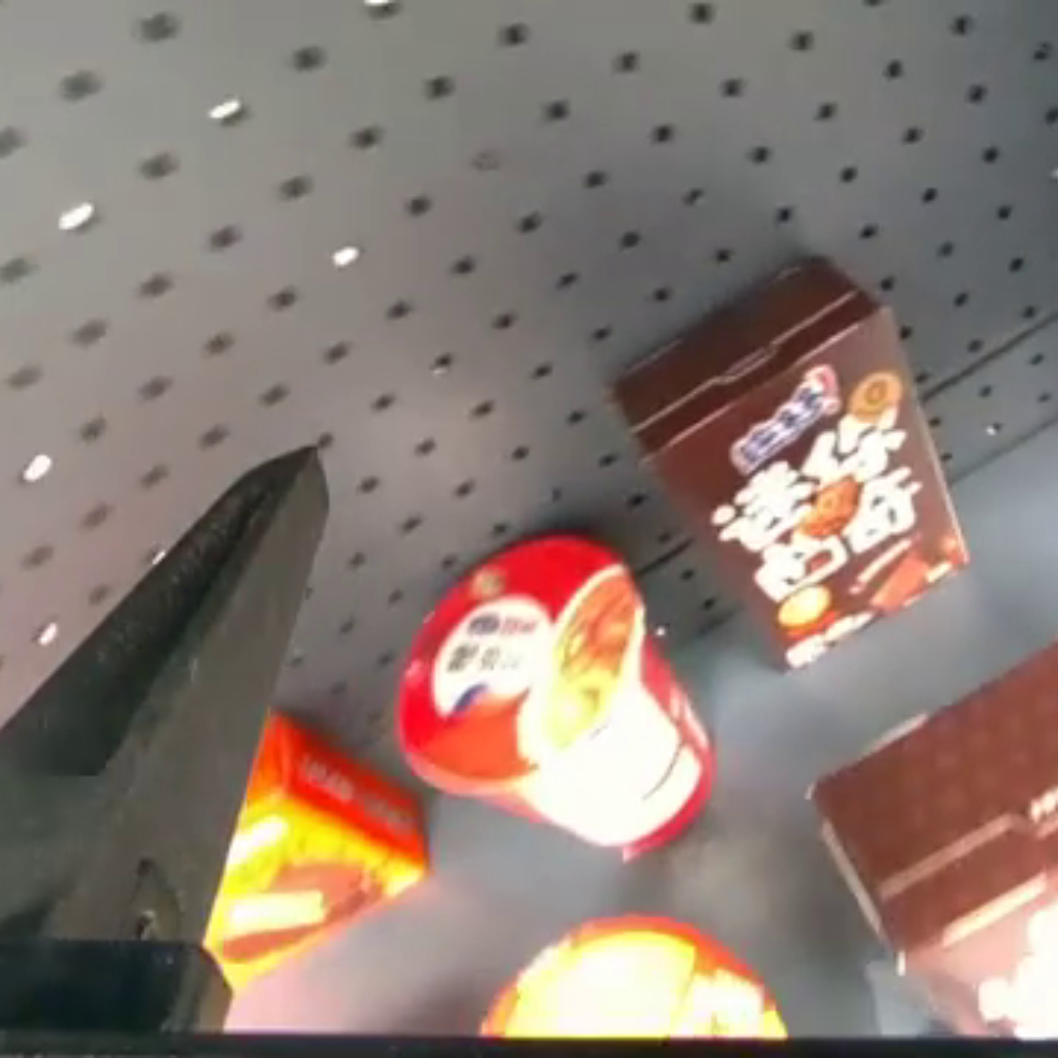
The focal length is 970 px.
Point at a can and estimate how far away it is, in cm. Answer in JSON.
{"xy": [548, 715], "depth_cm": 32.9}
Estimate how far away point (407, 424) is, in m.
0.341
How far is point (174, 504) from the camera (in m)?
0.331
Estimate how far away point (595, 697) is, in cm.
32.5
